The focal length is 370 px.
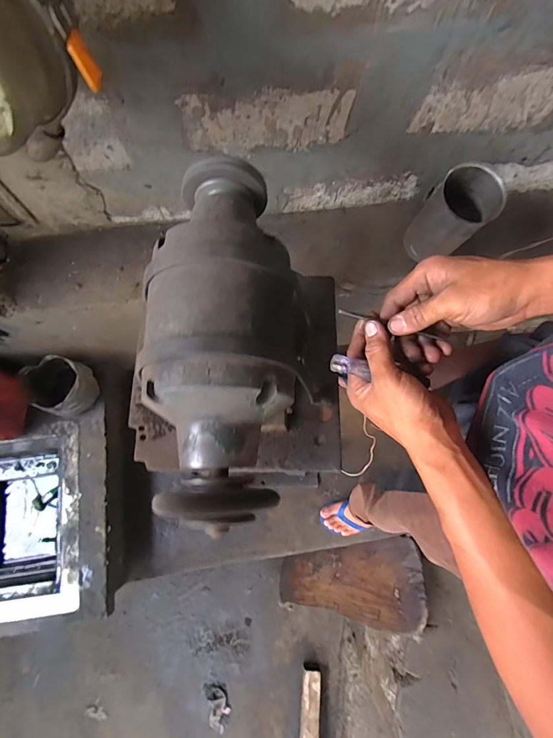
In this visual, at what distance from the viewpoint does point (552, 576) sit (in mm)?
247

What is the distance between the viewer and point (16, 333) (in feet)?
3.116

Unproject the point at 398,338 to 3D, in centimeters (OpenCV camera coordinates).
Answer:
(12.2, -3.0, 37.1)

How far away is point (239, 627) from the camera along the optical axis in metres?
1.867

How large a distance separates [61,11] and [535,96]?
0.785 m

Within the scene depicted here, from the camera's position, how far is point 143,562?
1153 millimetres

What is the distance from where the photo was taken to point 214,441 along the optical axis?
344mm

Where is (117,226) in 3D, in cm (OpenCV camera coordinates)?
(-37.4, -33.3, 86.7)

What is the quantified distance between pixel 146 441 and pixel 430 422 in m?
0.386

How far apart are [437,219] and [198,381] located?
0.653 m

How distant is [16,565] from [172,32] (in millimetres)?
1526

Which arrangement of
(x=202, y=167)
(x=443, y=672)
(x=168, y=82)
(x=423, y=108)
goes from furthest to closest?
(x=443, y=672) → (x=423, y=108) → (x=168, y=82) → (x=202, y=167)

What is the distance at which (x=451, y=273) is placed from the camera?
324 millimetres

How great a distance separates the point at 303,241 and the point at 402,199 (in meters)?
0.267

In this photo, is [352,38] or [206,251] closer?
[206,251]

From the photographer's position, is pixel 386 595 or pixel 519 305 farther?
pixel 386 595

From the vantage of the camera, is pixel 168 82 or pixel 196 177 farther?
pixel 168 82

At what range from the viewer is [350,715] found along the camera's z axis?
1.728 m

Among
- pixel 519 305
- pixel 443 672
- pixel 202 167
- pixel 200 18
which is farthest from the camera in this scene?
pixel 443 672

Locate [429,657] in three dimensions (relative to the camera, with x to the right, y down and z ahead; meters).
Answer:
(0.471, 0.889, 1.141)

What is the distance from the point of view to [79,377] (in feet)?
3.563

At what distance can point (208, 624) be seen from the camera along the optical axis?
1879 mm

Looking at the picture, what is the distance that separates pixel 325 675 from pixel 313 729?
20.9cm
